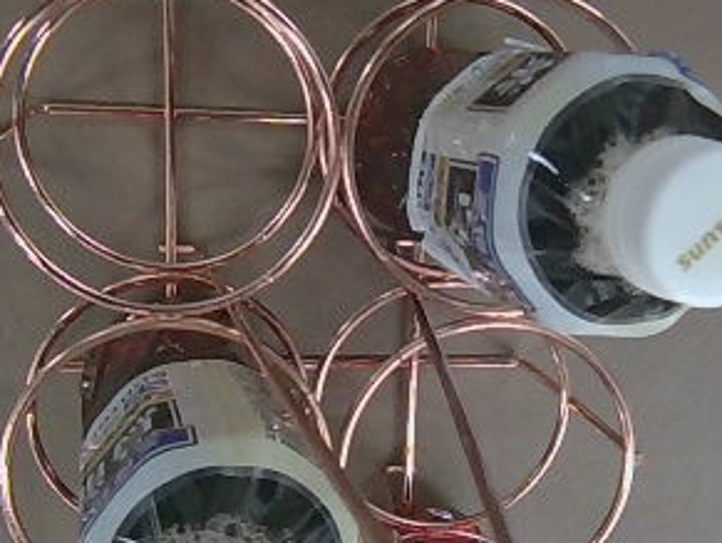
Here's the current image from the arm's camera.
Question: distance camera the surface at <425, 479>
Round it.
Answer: 44 cm

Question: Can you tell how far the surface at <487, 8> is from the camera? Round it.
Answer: 41 cm

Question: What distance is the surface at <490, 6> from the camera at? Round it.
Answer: 41 cm

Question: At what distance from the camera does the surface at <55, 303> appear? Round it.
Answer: 41 cm

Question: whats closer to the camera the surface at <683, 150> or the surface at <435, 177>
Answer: the surface at <683, 150>

